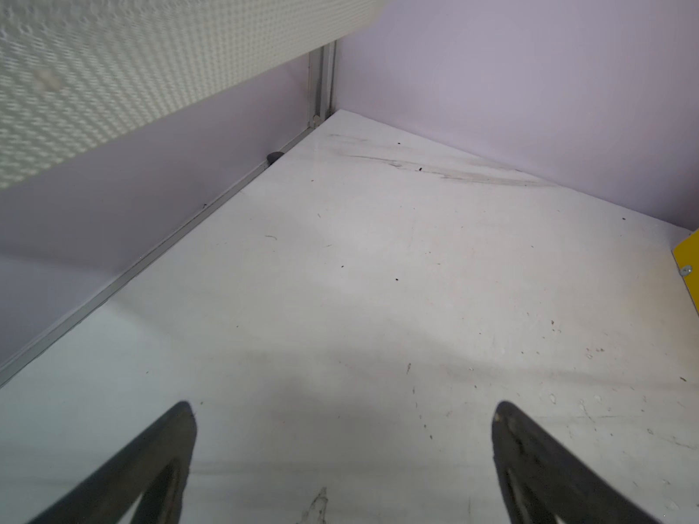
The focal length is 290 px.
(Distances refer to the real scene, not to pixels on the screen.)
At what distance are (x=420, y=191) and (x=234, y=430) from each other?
0.277 metres

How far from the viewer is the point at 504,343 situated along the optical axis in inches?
8.70

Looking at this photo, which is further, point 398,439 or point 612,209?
point 612,209

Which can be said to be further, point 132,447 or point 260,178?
point 260,178

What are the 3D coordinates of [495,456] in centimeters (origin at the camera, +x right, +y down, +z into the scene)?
(4.9, 6.1, 10.0)

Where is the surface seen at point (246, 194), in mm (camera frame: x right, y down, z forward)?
(-106, -64, 300)

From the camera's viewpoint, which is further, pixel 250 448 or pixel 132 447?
pixel 250 448

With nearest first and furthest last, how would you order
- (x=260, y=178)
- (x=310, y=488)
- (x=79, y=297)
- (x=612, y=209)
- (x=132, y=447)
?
(x=132, y=447) → (x=310, y=488) → (x=79, y=297) → (x=260, y=178) → (x=612, y=209)

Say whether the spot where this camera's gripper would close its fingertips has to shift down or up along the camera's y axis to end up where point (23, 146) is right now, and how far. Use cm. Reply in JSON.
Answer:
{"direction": "up", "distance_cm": 7.6}

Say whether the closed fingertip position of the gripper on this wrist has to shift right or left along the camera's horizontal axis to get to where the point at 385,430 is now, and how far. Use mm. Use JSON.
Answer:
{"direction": "right", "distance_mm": 22}

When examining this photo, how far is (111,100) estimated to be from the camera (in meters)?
0.084

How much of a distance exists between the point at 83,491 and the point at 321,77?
0.480m

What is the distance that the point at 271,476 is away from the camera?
15.3 centimetres

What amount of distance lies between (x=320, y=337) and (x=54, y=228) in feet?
0.622

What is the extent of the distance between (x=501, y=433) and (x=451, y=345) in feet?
0.397

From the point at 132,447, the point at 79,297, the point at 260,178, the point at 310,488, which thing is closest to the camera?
the point at 132,447

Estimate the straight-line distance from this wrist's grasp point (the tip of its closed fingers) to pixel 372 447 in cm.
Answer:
8.8

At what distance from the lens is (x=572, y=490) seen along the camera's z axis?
6.8 cm

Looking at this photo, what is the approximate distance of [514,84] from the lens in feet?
1.186

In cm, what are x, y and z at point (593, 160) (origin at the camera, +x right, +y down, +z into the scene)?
(31.2, -12.1, 37.6)

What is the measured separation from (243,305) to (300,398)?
0.254ft

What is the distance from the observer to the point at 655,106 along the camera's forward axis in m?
0.323

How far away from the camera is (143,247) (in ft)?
0.828

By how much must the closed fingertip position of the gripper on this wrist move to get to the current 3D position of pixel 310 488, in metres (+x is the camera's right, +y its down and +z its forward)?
(-0.019, 0.058, 0.057)

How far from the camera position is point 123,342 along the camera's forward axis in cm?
18.9

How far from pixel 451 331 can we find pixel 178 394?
18.5cm

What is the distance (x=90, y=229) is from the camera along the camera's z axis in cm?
21.4
